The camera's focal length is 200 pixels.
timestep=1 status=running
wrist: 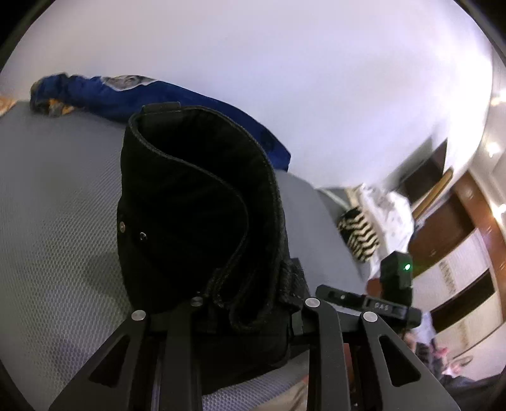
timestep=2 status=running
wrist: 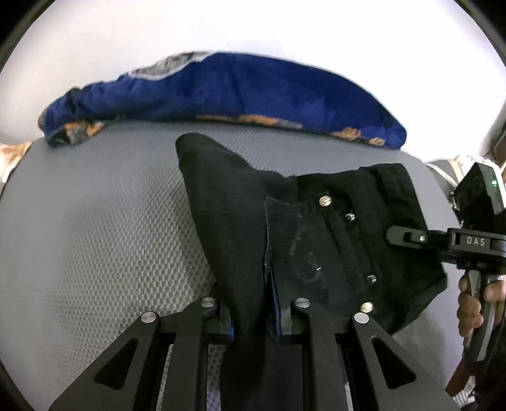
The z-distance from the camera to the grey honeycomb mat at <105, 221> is 6.3 inches.
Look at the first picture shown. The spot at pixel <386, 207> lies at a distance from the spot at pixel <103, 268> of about 56.3 inches.
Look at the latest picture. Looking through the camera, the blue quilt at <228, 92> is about 8.9 inches away.
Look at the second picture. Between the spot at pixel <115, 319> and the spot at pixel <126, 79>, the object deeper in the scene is the spot at pixel <126, 79>.
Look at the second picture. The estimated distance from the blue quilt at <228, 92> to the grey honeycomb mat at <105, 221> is 8.7 inches.
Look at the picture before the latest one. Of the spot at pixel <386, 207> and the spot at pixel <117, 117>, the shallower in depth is the spot at pixel <117, 117>.
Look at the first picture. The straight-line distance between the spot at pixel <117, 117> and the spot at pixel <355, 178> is 45.3 inches.
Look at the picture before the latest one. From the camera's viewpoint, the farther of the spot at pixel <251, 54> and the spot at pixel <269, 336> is the spot at pixel <251, 54>.
